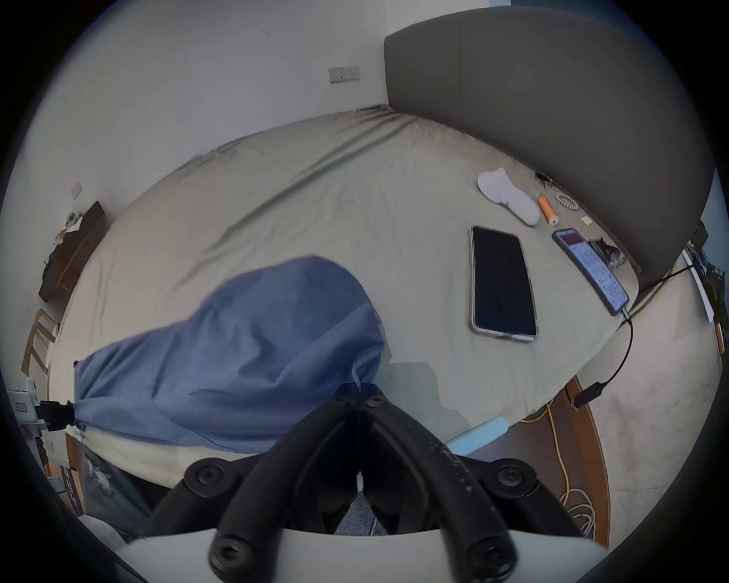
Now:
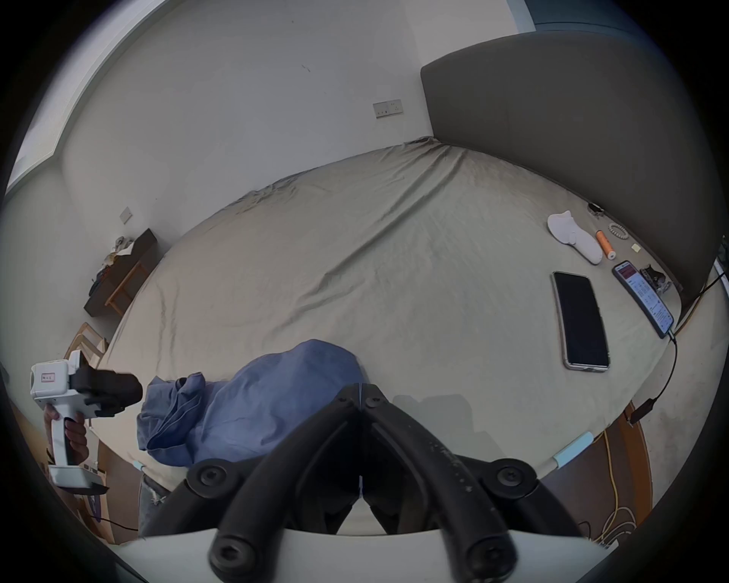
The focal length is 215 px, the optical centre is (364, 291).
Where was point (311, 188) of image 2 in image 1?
[249, 150]
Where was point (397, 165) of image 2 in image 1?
[338, 128]
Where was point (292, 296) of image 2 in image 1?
[197, 253]
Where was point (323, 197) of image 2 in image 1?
[256, 158]
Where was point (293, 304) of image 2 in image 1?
[196, 260]
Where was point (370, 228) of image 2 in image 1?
[284, 184]
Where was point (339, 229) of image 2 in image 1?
[256, 187]
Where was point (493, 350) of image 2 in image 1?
[375, 305]
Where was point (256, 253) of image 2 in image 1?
[181, 215]
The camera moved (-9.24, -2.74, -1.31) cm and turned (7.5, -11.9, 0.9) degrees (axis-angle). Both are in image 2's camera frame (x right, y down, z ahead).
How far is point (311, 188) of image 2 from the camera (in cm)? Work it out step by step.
Match in image 1: (249, 150)
Lens distortion: too large to triangulate
Depth ≈ 83.7 cm
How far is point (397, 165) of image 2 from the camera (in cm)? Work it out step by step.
Match in image 1: (338, 128)
Lens distortion: too large to triangulate
Depth ≈ 77.4 cm
